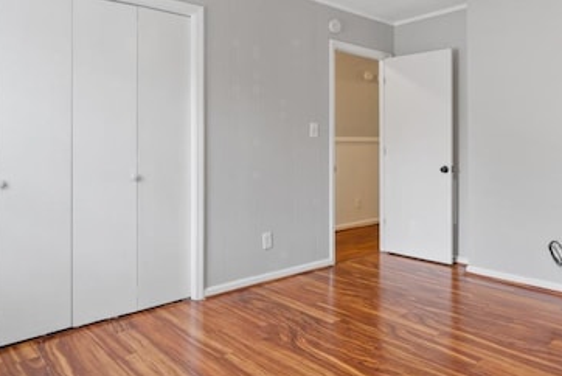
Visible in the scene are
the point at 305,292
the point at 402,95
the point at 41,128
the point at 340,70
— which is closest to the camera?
the point at 41,128

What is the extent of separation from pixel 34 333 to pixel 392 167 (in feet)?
10.2

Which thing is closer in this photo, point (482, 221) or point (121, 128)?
point (121, 128)

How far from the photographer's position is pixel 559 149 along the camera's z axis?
10.1 ft

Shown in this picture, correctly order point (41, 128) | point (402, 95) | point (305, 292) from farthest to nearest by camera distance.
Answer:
point (402, 95) → point (305, 292) → point (41, 128)

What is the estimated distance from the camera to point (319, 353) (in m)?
2.53

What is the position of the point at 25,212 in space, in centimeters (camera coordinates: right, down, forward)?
(-138, 11, 282)

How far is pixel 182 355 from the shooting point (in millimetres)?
2625

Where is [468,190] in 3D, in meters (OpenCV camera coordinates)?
(1.63, 0.02, 3.81)

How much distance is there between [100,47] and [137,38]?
244 mm

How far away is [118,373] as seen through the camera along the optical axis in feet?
8.11

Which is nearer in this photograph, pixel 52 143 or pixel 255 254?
pixel 52 143

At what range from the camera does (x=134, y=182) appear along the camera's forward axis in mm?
3177

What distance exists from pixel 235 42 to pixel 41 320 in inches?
85.3

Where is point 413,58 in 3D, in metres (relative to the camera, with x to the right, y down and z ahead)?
(1.29, -1.25, 4.20)

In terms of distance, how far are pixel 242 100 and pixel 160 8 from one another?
852mm

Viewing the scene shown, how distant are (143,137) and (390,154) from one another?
2409 mm

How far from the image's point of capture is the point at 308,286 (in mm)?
3673

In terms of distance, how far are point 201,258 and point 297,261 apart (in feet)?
2.99

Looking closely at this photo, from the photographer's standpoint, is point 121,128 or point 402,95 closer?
point 121,128

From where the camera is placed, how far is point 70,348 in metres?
2.79

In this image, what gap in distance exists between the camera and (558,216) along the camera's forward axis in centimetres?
313

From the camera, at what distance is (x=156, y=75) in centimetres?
318
